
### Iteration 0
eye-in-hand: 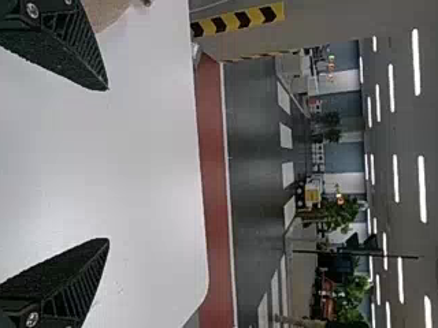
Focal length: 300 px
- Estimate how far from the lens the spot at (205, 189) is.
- The camera is 266 centimeters from the spot at (205, 189).
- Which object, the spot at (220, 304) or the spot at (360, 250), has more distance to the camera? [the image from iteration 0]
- The farther one is the spot at (360, 250).
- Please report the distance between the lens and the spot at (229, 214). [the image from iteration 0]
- The camera is 321 centimeters from the spot at (229, 214).

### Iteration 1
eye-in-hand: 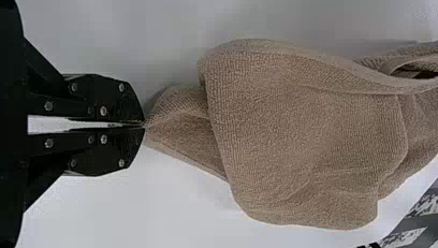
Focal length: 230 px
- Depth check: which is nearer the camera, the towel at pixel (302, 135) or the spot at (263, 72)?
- It looks like the spot at (263, 72) is nearer.

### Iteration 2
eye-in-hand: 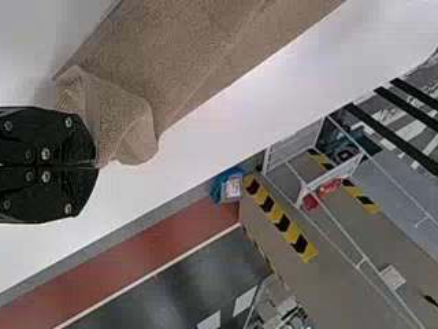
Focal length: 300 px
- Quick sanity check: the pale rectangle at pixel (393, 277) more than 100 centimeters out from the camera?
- yes
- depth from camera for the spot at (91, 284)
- Roughly 236 centimeters.
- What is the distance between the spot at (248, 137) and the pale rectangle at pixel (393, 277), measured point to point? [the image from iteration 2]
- My estimate is 197 centimeters.
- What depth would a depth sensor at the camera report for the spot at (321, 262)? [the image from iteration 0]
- Maybe 1050 centimeters.
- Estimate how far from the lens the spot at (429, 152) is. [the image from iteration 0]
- It's about 521 centimeters away.
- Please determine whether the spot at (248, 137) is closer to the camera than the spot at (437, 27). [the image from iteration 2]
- yes
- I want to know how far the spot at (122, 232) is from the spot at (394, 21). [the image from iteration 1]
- Around 38 centimeters, point to point.
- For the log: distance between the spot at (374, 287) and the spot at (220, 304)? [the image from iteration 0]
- Somewhere around 903 centimeters.
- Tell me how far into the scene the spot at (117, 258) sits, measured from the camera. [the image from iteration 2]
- Depth: 230 centimeters.
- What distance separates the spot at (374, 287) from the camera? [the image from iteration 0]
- I'd say 974 centimeters.
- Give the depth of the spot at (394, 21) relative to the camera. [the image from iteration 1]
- It's roughly 24 centimeters from the lens.
